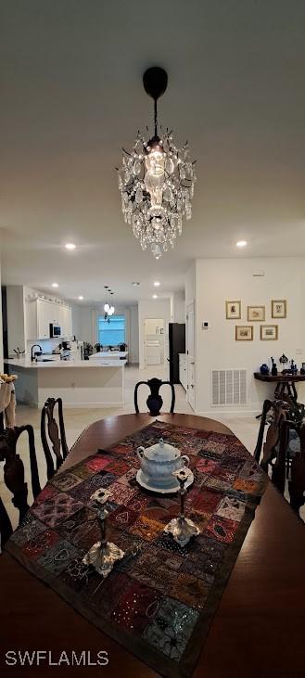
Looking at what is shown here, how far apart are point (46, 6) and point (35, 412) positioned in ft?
16.8

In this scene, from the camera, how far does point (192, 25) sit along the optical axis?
3.71 ft

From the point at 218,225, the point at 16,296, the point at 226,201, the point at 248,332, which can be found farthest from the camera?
the point at 16,296

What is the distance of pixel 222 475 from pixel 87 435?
3.25 ft

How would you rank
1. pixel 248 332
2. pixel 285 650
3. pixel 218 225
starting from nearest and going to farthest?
pixel 285 650 → pixel 218 225 → pixel 248 332

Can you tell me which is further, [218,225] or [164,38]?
[218,225]

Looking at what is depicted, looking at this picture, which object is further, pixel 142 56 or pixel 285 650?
pixel 142 56

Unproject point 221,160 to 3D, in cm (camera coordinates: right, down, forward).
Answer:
(48, -125, 205)

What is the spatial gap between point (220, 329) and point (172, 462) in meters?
3.62

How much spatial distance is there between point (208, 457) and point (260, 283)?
375 cm

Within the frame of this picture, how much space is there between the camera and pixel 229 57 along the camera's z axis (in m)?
1.28

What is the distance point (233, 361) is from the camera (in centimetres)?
477

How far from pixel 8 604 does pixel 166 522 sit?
0.53m

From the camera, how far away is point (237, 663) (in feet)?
2.02

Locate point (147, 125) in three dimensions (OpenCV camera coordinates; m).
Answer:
(-0.03, -1.25, 1.71)

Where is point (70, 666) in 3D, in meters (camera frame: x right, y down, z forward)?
(-0.17, 0.70, 0.62)

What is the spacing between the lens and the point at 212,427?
7.16ft

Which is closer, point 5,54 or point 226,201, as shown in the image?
point 5,54

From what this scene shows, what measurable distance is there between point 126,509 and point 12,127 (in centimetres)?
210

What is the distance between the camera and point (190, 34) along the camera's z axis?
117cm

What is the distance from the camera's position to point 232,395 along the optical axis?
15.8 ft

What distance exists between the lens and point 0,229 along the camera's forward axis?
131 inches

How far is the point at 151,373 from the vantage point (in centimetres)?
939
